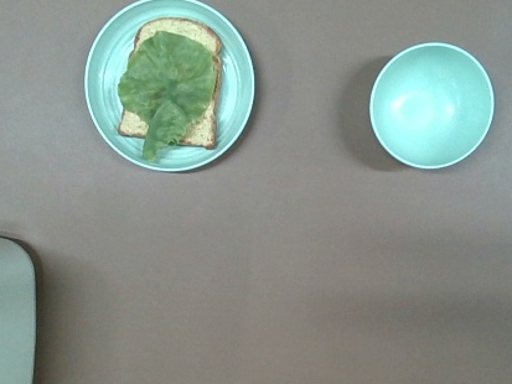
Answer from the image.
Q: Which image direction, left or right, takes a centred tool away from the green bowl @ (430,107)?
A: Left
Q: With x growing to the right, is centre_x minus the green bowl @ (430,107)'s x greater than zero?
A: No
